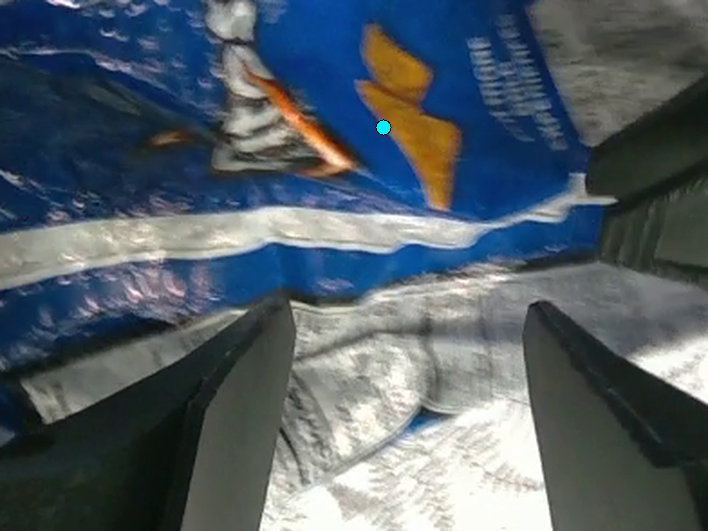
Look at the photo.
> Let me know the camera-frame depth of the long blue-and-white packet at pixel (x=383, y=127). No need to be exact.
0.18 meters
